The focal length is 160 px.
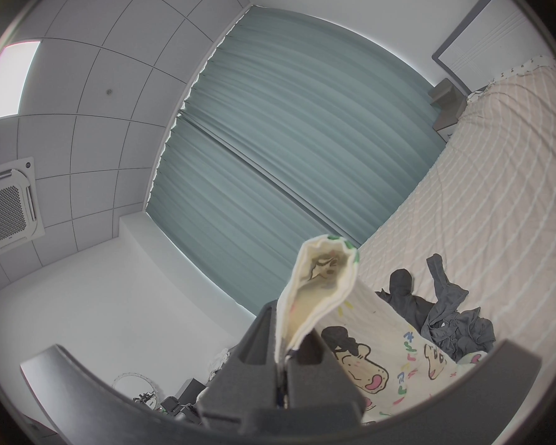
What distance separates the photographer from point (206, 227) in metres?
1.881

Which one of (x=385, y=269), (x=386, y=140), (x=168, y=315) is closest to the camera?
(x=385, y=269)

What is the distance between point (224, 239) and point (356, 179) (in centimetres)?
153.2

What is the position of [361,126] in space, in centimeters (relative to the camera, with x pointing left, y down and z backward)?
(-72.4, -81.6, -116.5)

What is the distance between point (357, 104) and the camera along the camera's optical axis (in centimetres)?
111.4

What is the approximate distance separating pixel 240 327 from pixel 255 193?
1.648 meters

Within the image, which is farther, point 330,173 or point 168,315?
point 168,315

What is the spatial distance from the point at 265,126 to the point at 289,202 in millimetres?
765

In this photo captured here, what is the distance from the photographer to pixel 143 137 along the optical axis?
1417 millimetres

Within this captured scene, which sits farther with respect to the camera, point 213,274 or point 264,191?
point 213,274

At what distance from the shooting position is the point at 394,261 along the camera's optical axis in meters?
0.747

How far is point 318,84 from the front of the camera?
1.144 meters

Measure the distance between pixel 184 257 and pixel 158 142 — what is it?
5.280 feet

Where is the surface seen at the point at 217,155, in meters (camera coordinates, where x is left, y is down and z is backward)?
(0.651, -0.713, -1.589)

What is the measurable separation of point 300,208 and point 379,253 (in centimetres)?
80.2

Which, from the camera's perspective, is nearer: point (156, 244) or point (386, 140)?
point (386, 140)

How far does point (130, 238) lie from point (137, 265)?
1.318 feet

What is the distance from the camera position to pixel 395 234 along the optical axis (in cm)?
87.4

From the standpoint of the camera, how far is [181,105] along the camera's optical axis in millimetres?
1527

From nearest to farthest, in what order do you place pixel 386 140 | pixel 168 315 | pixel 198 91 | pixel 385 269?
pixel 385 269
pixel 386 140
pixel 198 91
pixel 168 315

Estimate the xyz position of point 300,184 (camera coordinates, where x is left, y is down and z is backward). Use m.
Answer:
(-0.204, -0.346, -1.447)

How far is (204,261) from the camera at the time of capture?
2.025m

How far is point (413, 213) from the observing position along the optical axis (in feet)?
2.680
